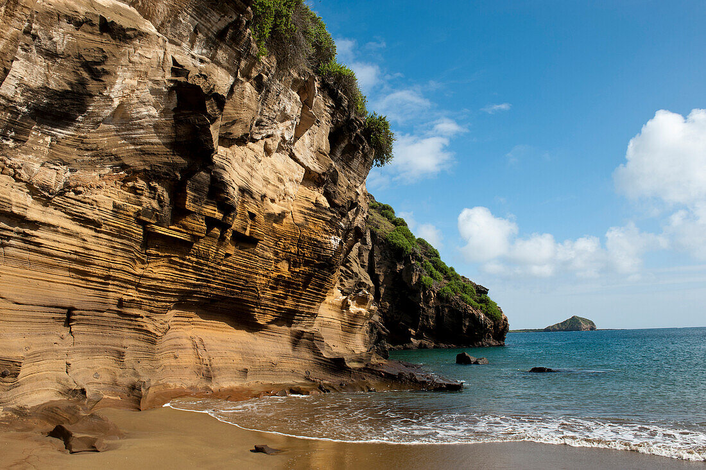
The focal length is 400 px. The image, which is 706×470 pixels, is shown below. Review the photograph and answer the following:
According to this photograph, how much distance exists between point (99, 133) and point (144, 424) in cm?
626

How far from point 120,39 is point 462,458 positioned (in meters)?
11.0

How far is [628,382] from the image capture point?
18797 mm

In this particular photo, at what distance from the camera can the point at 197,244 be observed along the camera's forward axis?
1147 cm

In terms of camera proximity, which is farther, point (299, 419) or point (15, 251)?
point (299, 419)

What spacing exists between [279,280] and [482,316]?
4210 centimetres

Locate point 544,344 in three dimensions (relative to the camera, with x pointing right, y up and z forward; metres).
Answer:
(33.08, -18.89, 68.44)

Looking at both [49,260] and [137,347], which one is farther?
[137,347]

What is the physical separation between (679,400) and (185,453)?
16218 millimetres

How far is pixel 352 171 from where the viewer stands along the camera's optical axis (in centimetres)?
2016

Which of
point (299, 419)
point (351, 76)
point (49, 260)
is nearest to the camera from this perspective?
point (49, 260)

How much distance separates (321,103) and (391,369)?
12525mm

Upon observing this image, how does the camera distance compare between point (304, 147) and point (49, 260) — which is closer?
point (49, 260)

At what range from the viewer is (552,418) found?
11.1 metres

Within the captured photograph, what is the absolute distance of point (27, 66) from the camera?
728 centimetres

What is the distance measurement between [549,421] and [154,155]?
12.4 m

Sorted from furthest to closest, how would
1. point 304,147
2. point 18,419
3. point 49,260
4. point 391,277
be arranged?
point 391,277 > point 304,147 > point 49,260 > point 18,419

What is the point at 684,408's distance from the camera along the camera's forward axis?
12.7 meters

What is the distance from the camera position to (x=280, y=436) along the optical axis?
336 inches

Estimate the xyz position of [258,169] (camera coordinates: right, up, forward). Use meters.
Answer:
(-3.24, 2.23, 13.59)

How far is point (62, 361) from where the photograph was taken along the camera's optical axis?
8508mm

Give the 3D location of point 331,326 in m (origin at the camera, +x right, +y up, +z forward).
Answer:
(-1.06, -4.51, 19.53)

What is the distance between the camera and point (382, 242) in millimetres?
47156
